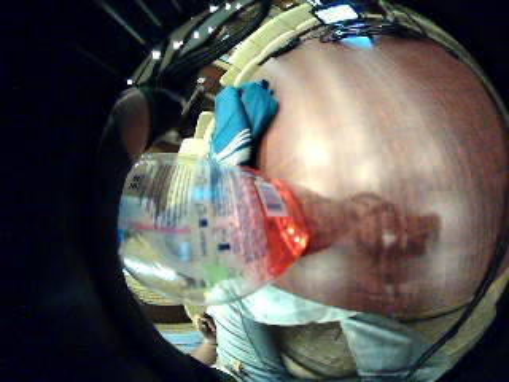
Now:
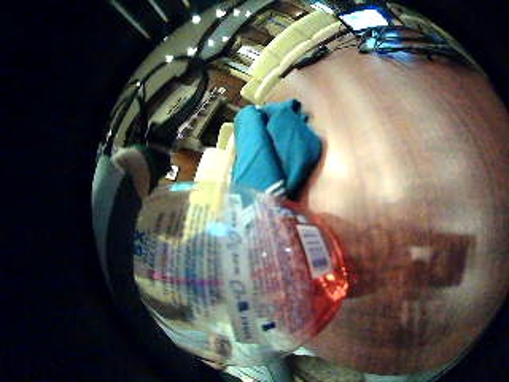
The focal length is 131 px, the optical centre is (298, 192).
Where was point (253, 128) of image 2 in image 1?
[230, 100]
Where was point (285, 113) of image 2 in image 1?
[254, 86]
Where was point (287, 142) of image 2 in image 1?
[254, 105]
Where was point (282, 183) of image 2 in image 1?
[248, 130]
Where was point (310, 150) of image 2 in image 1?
[270, 107]
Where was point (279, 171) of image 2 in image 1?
[247, 124]
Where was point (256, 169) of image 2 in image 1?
[232, 126]
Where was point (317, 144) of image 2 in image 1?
[275, 103]
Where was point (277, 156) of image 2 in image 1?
[246, 115]
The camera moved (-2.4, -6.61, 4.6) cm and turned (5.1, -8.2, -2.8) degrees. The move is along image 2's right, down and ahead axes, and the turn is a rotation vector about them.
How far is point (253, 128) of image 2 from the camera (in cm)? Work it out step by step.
Same point in image 1: (230, 100)
Lens distortion: too large to triangulate
Estimated depth ~ 16.8 cm
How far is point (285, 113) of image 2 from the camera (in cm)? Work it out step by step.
Same point in image 1: (254, 86)
Lens distortion: too large to triangulate
Estimated depth ~ 15.4 cm
